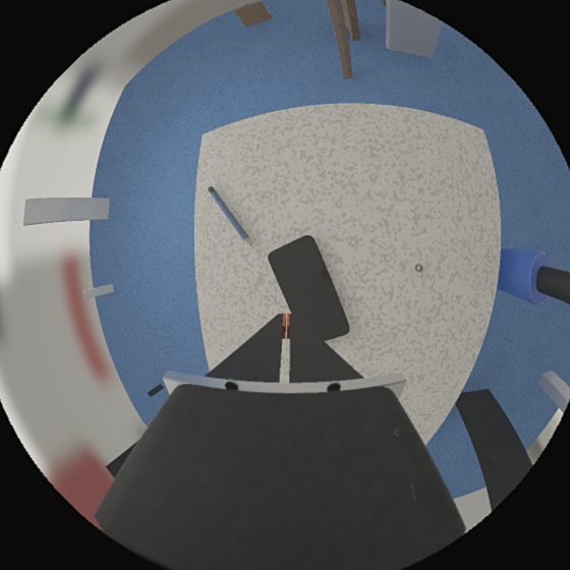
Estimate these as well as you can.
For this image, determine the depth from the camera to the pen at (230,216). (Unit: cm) 26.2 cm
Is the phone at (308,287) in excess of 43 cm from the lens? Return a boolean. false
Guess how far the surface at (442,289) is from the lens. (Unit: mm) 194 mm
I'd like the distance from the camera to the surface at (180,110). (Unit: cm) 114.2 cm
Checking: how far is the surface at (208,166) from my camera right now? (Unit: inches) 10.6 in
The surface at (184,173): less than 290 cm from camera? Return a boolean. true
